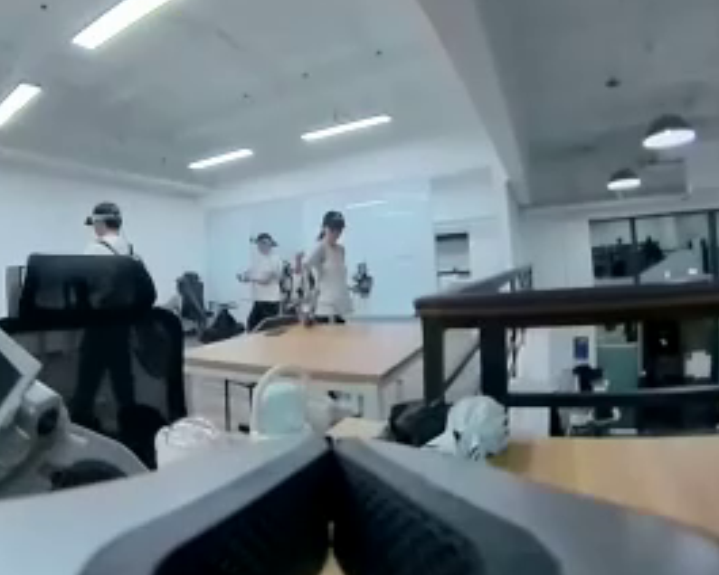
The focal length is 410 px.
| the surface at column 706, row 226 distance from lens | 5.36 metres |
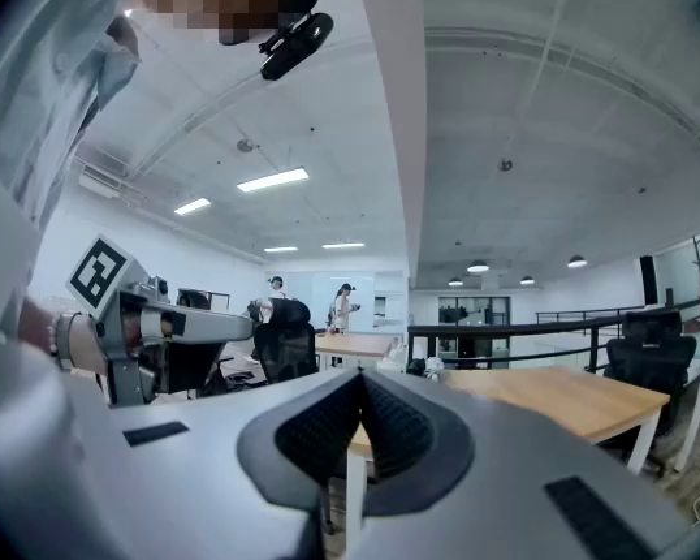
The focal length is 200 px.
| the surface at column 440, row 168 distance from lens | 2.87 metres |
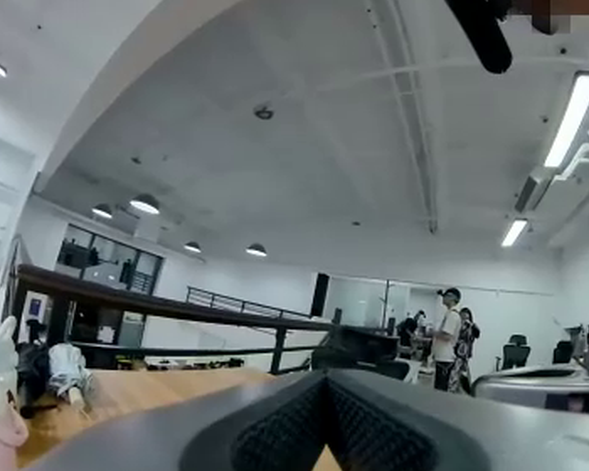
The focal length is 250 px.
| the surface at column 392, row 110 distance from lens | 2.74 metres |
